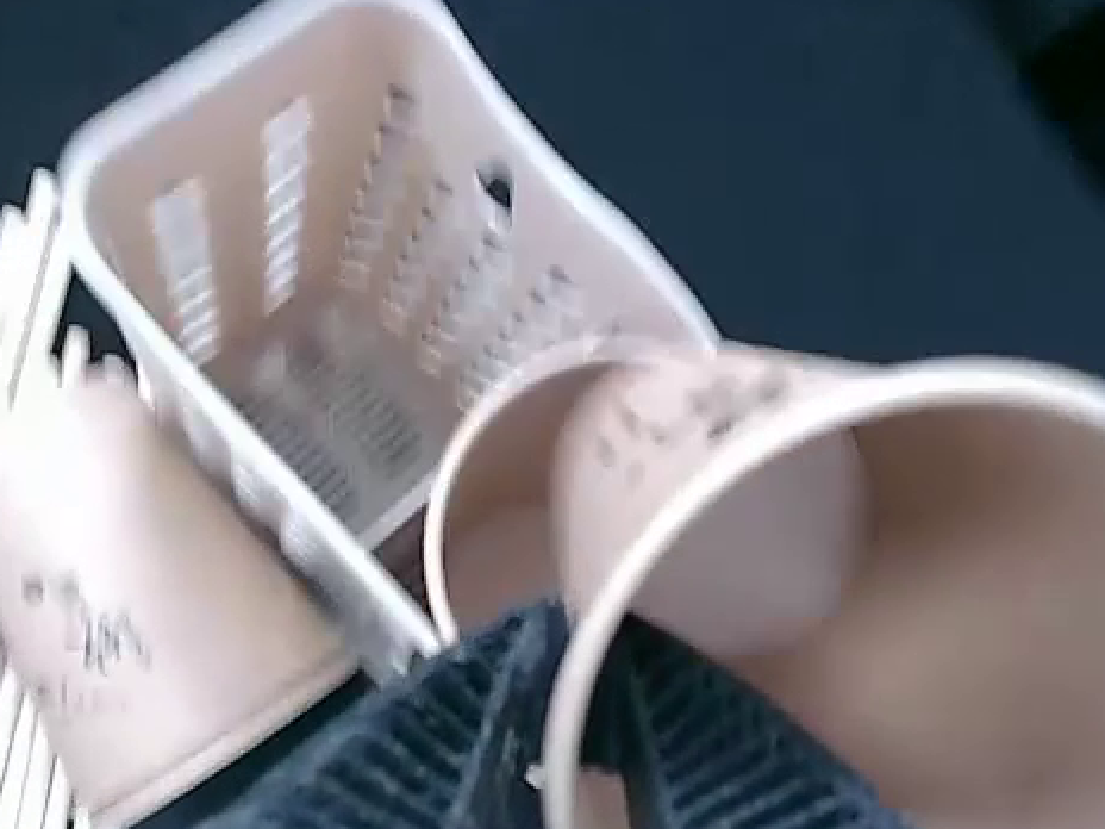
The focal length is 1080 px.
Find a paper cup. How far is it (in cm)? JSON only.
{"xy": [165, 644], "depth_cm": 23.8}
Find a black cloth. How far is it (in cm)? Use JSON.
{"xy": [753, 65], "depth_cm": 39.2}
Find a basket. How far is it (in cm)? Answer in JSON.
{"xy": [329, 237], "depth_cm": 28.7}
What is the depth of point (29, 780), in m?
0.286
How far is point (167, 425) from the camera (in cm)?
25.4
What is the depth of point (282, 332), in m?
0.315
